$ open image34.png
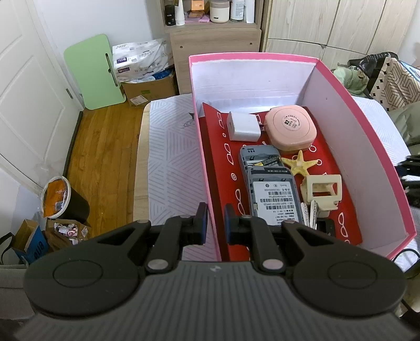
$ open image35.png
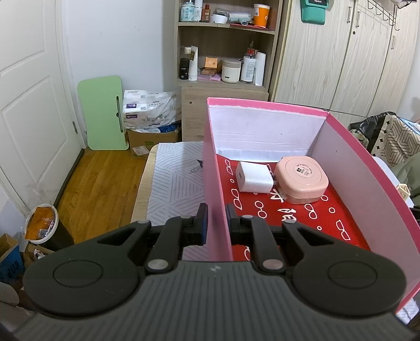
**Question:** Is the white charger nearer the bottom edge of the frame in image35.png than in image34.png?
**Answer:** Yes.

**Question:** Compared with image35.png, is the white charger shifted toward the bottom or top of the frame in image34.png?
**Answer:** Top.

